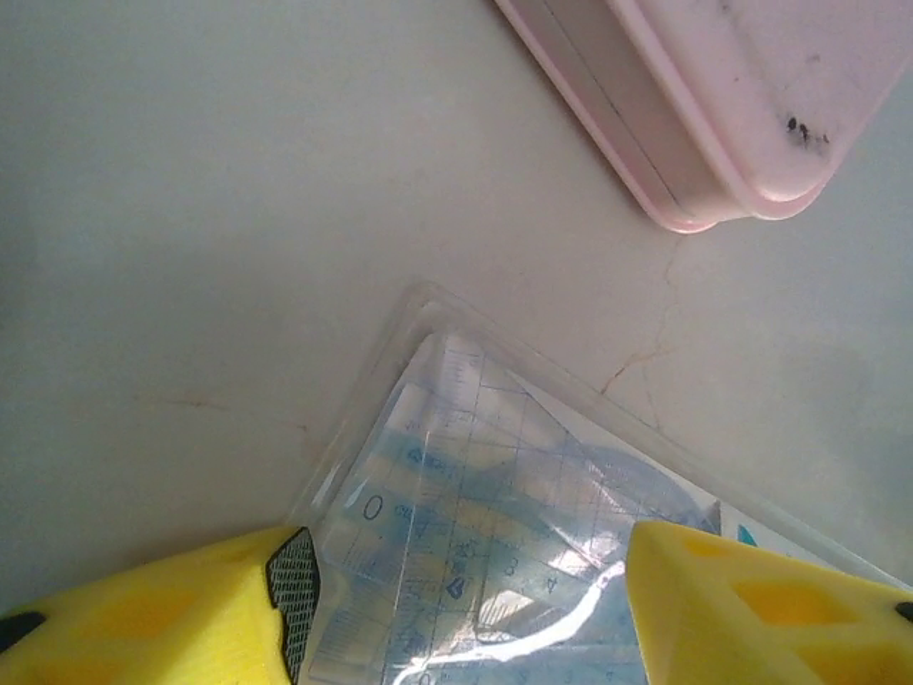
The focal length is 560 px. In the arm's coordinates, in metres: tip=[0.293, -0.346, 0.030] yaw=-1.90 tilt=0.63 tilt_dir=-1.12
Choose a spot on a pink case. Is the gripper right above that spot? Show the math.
Pink case: at (723, 107)
Where the gripper would land: (441, 531)
Offset right in the image ≈ 0.036 m
Offset up in the image ≈ 0.071 m
Image right, in the arm's axes = (cos(yaw), sin(yaw)) = (cos(-1.90), sin(-1.90)) = (-0.323, -0.946)
Image up, in the arm's axes = (-sin(yaw), cos(yaw)) = (0.946, -0.323)
Move = offset right × image right + offset up × image up = 0.036 × (-0.323, -0.946) + 0.071 × (0.946, -0.323) = (0.056, -0.057) m
Target = tip + move = (0.293, -0.346) + (0.056, -0.057) = (0.349, -0.403) m
Distance to move = √(0.056² + (-0.057)²) = 0.080 m
Lined up (within 0.02 m)? 0.080 ≥ 0.02, so no
